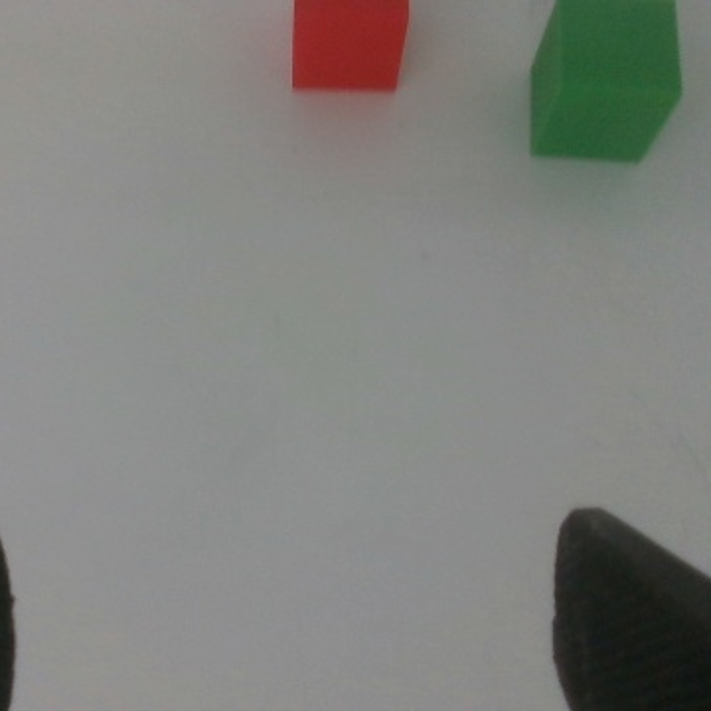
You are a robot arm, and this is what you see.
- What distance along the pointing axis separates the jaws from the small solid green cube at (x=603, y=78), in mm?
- Around 285 mm
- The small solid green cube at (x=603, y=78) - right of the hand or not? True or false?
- True
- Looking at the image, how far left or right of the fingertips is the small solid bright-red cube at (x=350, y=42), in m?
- Right: 0.037 m
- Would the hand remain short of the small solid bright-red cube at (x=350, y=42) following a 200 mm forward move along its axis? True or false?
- True
